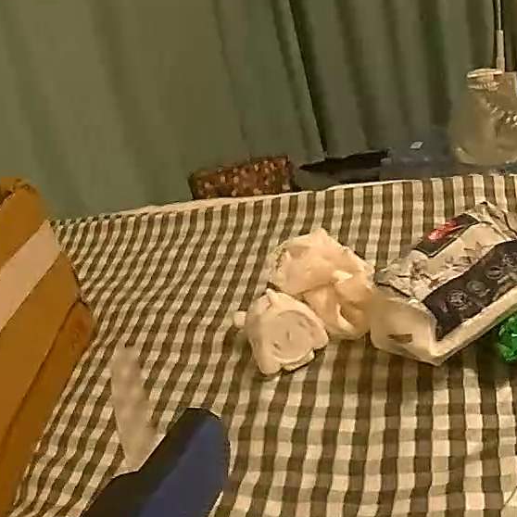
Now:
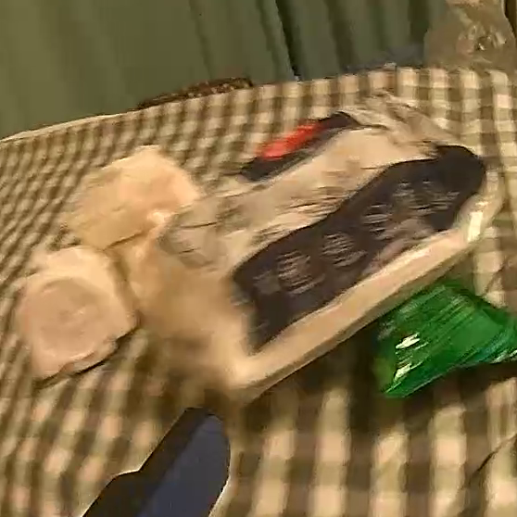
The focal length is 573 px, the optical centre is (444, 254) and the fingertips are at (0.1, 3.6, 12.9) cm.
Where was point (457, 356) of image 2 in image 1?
out of view
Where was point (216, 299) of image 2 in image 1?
[416, 314]
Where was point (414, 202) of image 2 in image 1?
[511, 264]
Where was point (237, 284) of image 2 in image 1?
[426, 307]
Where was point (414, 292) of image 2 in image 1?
[514, 311]
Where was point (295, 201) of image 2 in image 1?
[449, 264]
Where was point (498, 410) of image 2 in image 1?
out of view
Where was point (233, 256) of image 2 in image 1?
[421, 292]
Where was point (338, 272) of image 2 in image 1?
[478, 300]
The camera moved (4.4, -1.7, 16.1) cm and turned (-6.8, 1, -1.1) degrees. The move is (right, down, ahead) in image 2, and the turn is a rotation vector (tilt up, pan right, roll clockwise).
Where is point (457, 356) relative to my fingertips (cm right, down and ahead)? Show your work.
Match in image 1: out of view, so can't triangulate
Estimated depth ≈ 17.0 cm
Right of the camera = (x - centre x) * depth / focal length = (457 - 444) * 17.0 / 573 = 0.4 cm
Down from the camera = (y - centre y) * depth / focal length = (356 - 254) * 17.0 / 573 = 3.0 cm
Offset = (right, down, depth) - fingertips = (0.4, 3.0, 17.0) - (0.1, 3.6, 12.9) = (0.3, -0.6, 4.1) cm
Between the fingers? no
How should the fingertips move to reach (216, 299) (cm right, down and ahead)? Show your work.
Match in image 1: (416, 314)
Lens distortion: noticeable, but triangulation still works here
Without the rotation = (416, 314) rotated by (6.8, -1, 1.1) degrees = (406, 245)
Parallax in x = 406 - 216 = 190 px
Pixels from centre = 406 - 444 = -38 px
Depth = (focal length * move right - pixels from centre * move ahead) / parallax = (573 * 4.4 - (-38) * 16.1) / 190 = (2521.2 - (-611.8)) / 190 = 3133 / 190 = 16.5 cm
Right of the camera ≈ -7.0 cm
Down from the camera ≈ 1.4 cm
Offset = (right, down, depth) - fingertips = (-7.0, 1.4, 16.5) - (0.1, 3.6, 12.9) = (-7.1, -2.2, 3.6) cm
Between the fingers? no
